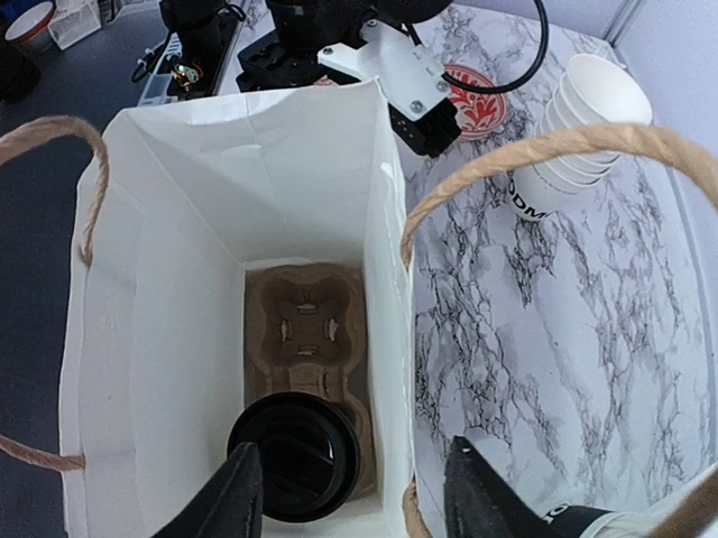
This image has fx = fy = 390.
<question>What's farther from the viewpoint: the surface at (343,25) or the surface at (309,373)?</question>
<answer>The surface at (309,373)</answer>
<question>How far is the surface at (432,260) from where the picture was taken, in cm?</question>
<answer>Roughly 41 cm</answer>
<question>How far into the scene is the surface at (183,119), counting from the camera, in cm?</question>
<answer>Roughly 14 cm</answer>
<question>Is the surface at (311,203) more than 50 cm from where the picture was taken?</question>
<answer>No</answer>
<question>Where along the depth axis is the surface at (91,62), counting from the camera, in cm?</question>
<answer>Roughly 51 cm</answer>
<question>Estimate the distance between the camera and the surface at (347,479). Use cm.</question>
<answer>Roughly 22 cm</answer>
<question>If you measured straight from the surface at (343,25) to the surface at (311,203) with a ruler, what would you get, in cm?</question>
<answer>Roughly 11 cm</answer>
